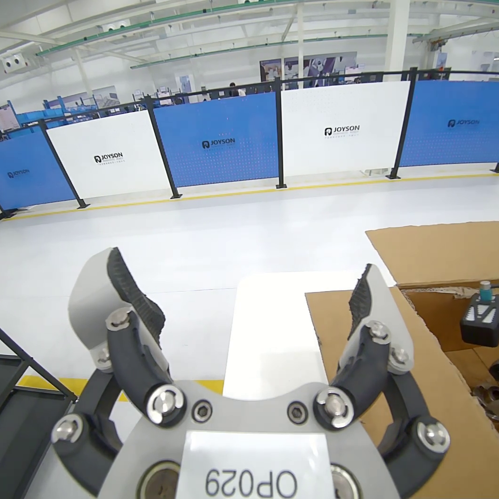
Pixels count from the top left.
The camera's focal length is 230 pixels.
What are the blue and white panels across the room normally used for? They are normally used as barriers to separate off an area.
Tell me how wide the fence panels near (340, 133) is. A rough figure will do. about 0.9 metres
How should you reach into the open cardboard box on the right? From above, avoiding the cardboard flaps
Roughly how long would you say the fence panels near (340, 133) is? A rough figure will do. about 1.4 metres
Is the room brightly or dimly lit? Brightly lit
